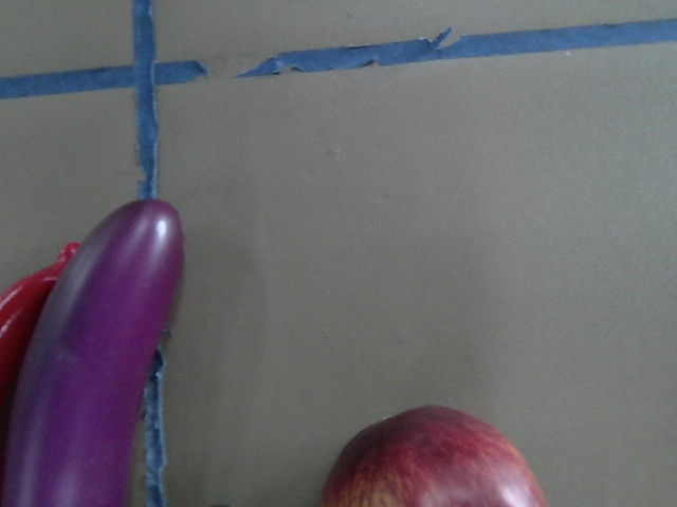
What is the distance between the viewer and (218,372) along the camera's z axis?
0.21 m

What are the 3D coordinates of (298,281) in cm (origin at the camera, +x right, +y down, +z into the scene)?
(-1.7, 1.3, 20.8)

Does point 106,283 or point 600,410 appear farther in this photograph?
point 600,410

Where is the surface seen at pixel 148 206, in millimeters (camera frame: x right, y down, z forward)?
(-72, -17, 185)

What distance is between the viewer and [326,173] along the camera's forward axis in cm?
21.2

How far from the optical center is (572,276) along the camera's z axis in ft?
0.67

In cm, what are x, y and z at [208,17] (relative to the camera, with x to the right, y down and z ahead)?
(-5.9, -10.5, 21.9)

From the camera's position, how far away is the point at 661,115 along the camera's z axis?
0.21 metres

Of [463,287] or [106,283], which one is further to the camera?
[463,287]

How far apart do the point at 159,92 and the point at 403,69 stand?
0.11m

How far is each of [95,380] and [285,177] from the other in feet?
0.35

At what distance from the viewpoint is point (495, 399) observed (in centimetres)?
20.2

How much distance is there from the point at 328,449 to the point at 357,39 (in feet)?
0.58

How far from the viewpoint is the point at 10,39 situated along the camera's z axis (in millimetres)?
221

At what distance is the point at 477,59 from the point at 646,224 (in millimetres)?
101

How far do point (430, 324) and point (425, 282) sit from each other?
0.058 ft

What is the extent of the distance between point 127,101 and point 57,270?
3.12 inches

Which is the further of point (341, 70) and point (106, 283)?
point (341, 70)

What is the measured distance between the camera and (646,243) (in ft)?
0.67

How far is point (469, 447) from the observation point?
0.15 meters

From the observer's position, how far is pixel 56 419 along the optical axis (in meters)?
0.17
